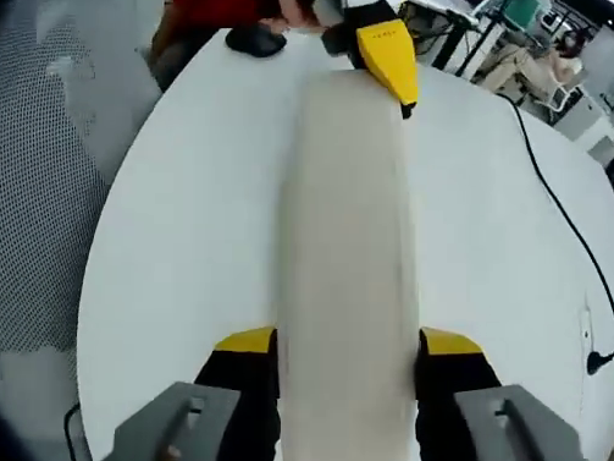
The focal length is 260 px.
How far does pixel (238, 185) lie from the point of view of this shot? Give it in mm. Pixel (238, 185) sits about 213 mm away.
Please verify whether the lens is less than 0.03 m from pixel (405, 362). No
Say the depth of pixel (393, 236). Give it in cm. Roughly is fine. That's 10 cm.
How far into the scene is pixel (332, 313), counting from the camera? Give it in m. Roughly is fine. Roughly 0.09 m.
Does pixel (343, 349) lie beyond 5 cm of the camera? Yes
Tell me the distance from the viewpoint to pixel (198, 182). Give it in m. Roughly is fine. Roughly 0.21 m from the viewpoint.
